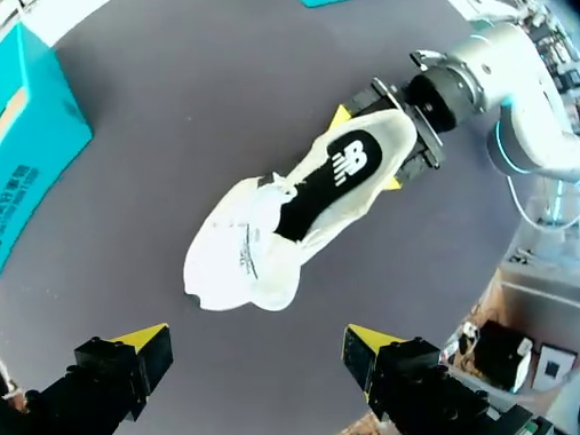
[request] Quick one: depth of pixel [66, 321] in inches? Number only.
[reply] 8.8
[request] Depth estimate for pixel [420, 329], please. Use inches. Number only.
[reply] 13.3
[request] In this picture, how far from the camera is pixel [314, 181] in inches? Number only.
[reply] 10.4
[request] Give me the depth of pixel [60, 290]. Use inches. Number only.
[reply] 8.9
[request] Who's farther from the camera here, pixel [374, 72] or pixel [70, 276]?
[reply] pixel [374, 72]
